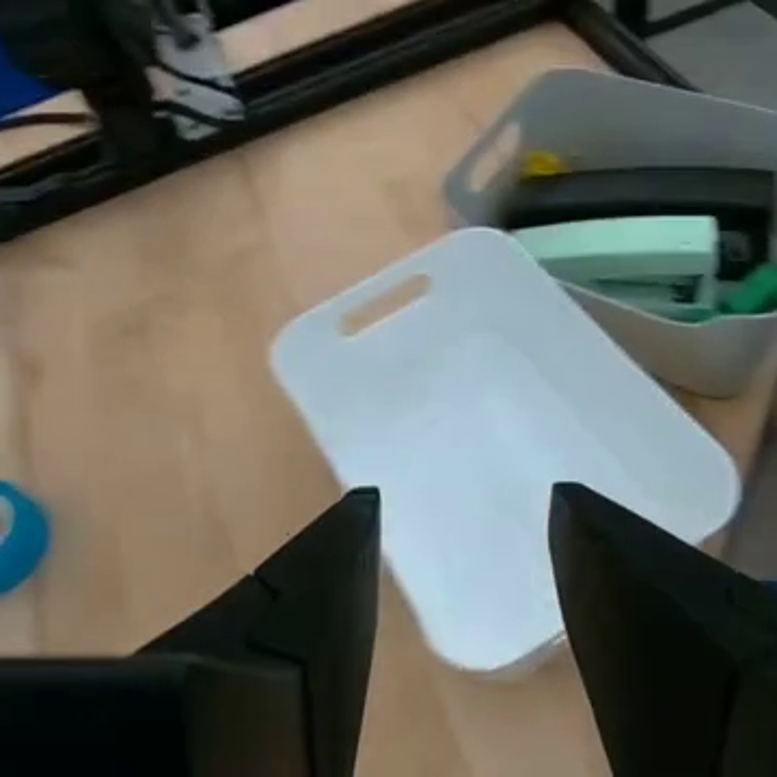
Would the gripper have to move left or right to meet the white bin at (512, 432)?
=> right
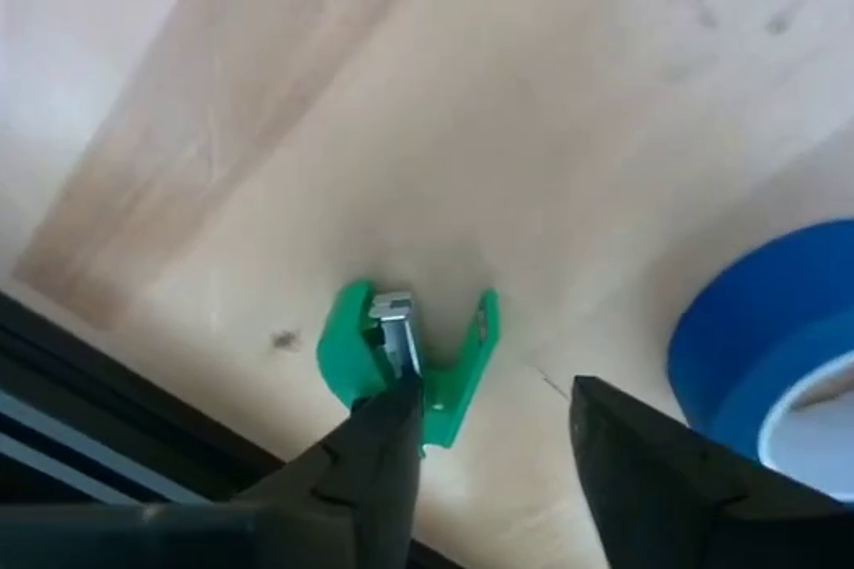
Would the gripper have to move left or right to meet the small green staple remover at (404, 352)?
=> left
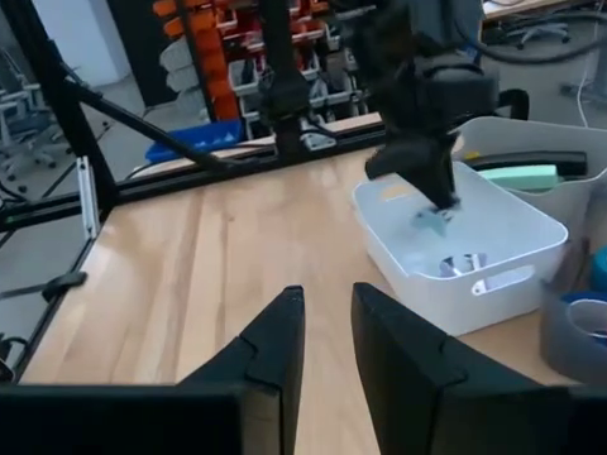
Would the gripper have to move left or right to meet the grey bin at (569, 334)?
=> right
